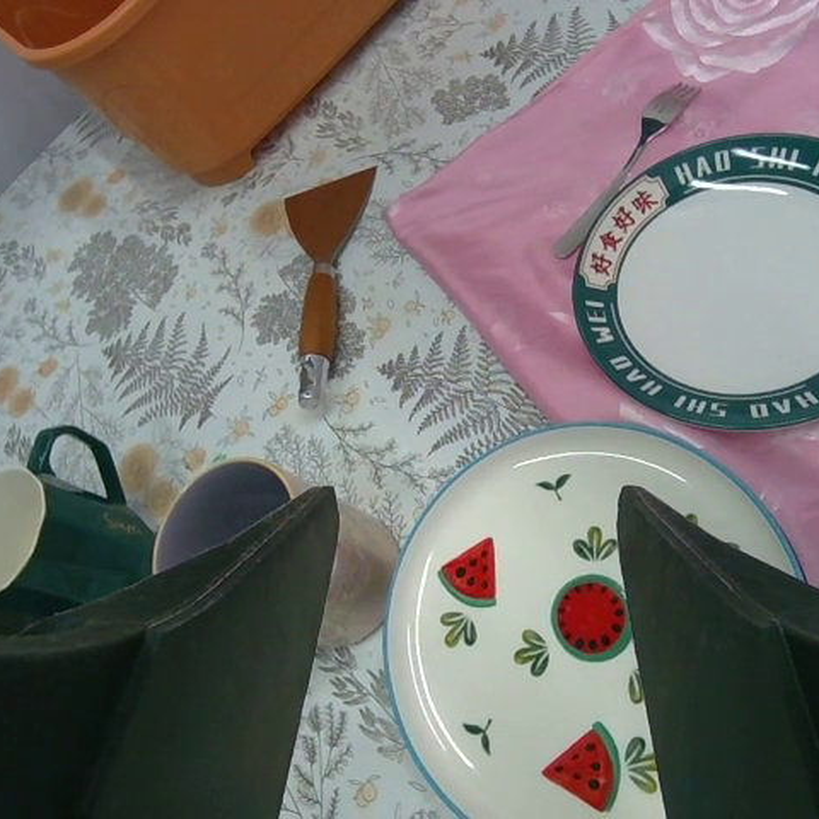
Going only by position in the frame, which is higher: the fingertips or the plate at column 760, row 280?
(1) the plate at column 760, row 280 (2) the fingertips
1

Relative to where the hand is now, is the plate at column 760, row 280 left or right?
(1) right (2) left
1

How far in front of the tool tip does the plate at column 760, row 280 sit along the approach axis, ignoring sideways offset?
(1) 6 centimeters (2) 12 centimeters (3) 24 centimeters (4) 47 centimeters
3

